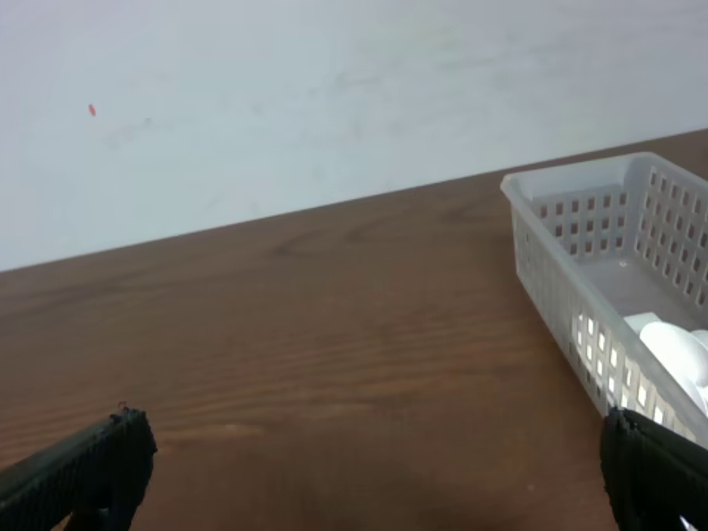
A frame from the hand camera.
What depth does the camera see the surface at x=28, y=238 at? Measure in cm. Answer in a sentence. The distance between the lens and the surface at x=28, y=238 is 59.1 cm.
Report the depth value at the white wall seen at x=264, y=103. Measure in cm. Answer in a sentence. The camera's distance to the white wall seen at x=264, y=103 comes out to 55.3 cm.
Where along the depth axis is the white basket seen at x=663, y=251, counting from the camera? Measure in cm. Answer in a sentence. Relative to the camera, the white basket seen at x=663, y=251 sits at a depth of 36.7 cm.
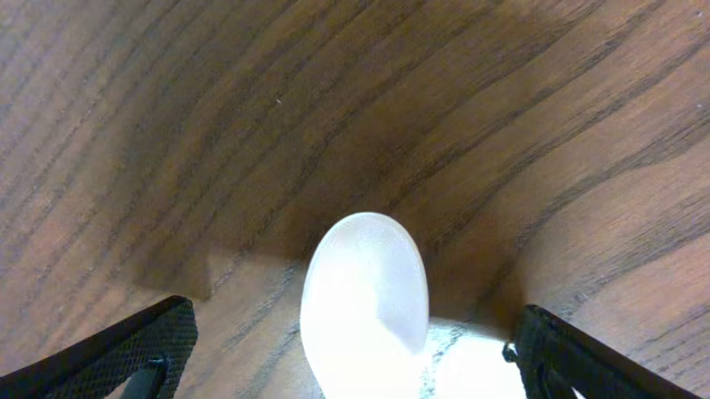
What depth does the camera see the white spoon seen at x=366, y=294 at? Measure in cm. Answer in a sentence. The distance between the lens and the white spoon seen at x=366, y=294 is 9.5 cm.
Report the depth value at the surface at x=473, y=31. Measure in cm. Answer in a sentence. The camera's distance to the surface at x=473, y=31 comes out to 8.6 cm.
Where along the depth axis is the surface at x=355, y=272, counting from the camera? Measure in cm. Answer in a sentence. Relative to the camera, the surface at x=355, y=272 sits at a depth of 9.4 cm.
